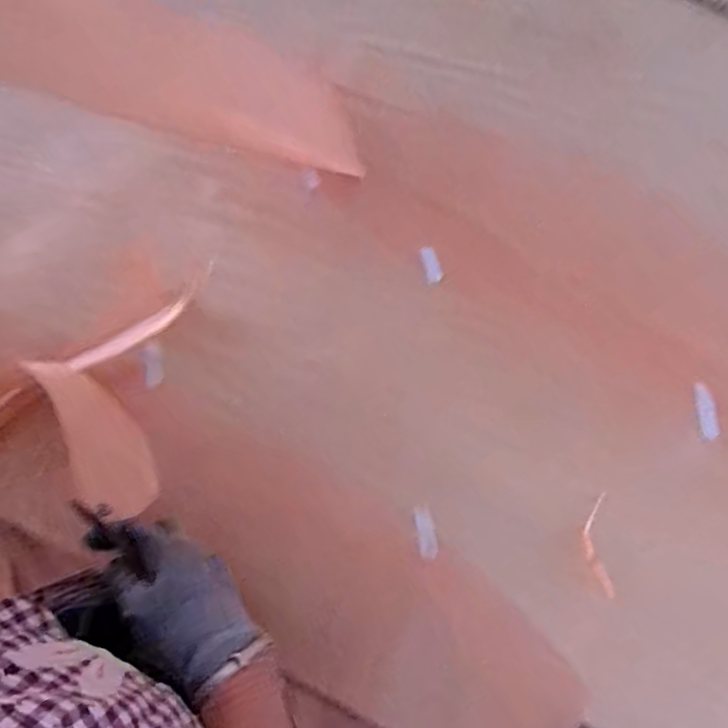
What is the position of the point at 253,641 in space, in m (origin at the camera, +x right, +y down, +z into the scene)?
(-0.067, 0.169, 0.341)

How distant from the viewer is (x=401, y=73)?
615 mm

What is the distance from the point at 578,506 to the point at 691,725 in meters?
0.183

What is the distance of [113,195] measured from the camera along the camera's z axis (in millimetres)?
565

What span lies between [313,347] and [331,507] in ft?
0.491

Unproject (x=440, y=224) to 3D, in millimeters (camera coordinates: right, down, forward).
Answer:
(77, -139, 560)

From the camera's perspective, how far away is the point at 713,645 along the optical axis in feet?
1.494

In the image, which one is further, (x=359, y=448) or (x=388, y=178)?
(x=388, y=178)

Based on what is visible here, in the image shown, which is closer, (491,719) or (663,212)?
(491,719)

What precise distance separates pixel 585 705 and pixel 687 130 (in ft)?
1.782

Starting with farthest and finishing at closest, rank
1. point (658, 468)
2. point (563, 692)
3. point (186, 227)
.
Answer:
1. point (186, 227)
2. point (658, 468)
3. point (563, 692)

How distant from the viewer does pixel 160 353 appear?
1.699ft

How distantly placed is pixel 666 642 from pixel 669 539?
0.081 m

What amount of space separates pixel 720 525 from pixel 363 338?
353 mm

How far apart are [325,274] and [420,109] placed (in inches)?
8.54

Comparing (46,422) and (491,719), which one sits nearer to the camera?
(491,719)

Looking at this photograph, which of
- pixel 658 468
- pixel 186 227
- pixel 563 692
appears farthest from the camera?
pixel 186 227

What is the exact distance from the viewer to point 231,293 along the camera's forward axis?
532mm

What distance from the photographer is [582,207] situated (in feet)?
1.847

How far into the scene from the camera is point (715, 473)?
49.2cm

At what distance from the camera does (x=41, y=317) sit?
532 mm

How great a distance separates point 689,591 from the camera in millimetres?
466

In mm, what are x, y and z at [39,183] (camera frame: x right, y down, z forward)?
(-333, -186, 575)
